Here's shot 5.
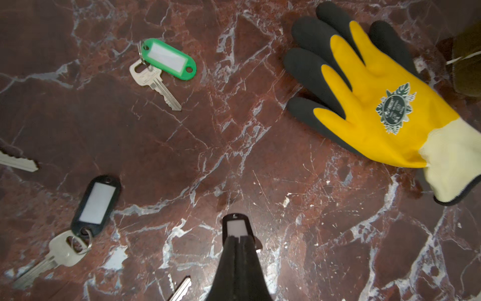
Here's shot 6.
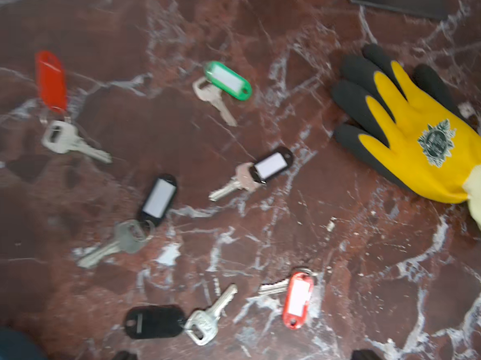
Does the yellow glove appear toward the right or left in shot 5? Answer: Right.
